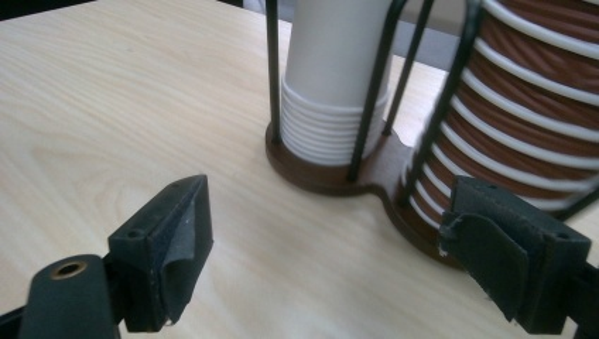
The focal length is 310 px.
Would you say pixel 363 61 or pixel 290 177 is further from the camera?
pixel 290 177

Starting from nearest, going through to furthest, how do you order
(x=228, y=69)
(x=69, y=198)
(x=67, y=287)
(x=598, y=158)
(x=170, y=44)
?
1. (x=67, y=287)
2. (x=598, y=158)
3. (x=69, y=198)
4. (x=228, y=69)
5. (x=170, y=44)

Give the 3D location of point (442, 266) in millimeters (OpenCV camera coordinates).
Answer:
(85, 58, 181)

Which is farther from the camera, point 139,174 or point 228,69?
point 228,69

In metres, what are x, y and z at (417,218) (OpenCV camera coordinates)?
(0.073, 0.030, 0.189)

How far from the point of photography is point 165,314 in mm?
68

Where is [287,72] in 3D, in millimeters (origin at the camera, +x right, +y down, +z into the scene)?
(-7, -62, 198)

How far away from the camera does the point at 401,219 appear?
19.2 centimetres

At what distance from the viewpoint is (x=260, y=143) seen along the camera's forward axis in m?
0.25

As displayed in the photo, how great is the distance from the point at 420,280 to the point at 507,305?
0.12 metres

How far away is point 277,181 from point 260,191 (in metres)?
0.01

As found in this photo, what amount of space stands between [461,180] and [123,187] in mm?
209

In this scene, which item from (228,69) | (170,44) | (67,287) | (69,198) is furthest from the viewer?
(170,44)

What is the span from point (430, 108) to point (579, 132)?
0.20 m

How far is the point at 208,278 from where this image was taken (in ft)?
0.55

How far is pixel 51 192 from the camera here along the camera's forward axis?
203 mm

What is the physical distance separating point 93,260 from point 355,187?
0.555 feet

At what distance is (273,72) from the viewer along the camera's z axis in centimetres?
19.3

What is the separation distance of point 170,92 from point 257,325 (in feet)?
0.78

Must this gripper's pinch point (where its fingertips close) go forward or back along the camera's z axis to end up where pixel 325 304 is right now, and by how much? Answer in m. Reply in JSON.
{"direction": "forward", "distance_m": 0.050}

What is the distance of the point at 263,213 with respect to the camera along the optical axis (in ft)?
0.66

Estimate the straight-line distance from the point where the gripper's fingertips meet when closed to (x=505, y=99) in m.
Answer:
0.08

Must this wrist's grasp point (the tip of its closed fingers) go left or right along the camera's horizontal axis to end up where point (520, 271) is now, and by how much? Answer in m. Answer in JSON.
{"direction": "right", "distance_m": 0.035}

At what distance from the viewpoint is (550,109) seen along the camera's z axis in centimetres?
11.6

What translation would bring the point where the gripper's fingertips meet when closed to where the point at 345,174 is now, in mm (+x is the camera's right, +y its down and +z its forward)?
(24, -3, 103)

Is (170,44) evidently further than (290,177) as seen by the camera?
Yes

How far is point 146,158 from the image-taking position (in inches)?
9.12
